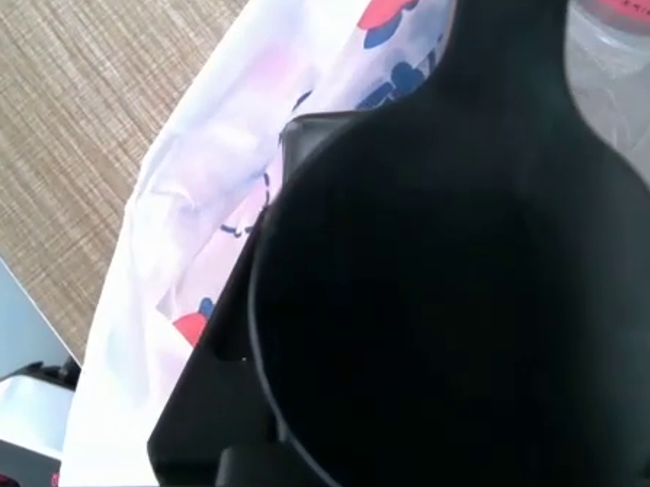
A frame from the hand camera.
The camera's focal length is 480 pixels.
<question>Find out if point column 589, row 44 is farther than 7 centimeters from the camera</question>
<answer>Yes.</answer>
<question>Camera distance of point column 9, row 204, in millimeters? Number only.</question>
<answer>190</answer>
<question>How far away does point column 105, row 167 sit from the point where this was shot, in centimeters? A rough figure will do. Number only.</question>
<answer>19</answer>
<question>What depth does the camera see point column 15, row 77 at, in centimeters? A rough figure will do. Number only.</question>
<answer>20</answer>
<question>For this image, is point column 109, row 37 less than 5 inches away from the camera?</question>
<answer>No.</answer>
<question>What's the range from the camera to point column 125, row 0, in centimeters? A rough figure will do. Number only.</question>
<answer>20</answer>
